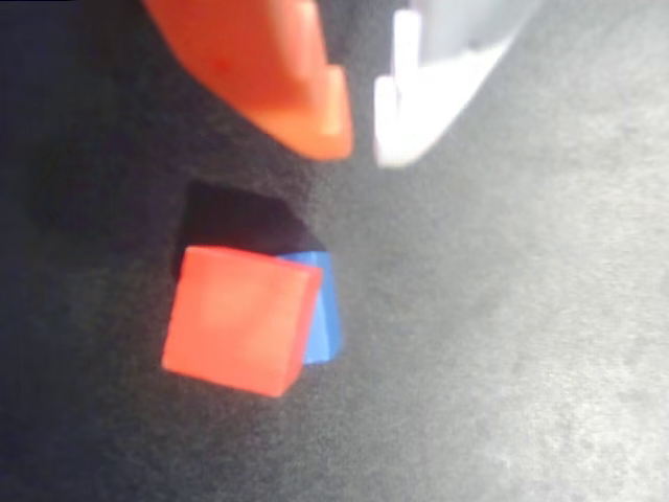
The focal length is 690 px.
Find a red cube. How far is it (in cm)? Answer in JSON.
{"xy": [237, 318], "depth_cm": 16.8}
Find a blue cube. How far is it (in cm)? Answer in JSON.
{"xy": [322, 310], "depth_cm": 20.0}
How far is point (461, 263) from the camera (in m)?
0.223
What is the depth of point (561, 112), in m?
0.226
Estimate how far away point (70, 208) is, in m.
0.239
